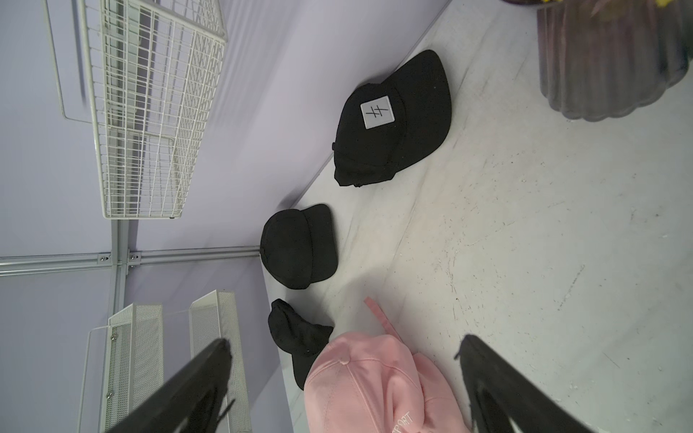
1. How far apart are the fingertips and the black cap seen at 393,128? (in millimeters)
approx. 376 millimeters
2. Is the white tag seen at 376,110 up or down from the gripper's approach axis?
up
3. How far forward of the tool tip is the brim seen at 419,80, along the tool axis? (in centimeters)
approx. 38.0 centimeters
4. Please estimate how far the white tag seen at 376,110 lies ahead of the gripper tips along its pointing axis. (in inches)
approx. 15.2 inches
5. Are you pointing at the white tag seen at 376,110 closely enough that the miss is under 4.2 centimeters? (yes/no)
no
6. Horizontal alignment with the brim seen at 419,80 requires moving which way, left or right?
right
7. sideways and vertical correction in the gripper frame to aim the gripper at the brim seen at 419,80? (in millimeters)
right 123 millimeters, up 91 millimeters
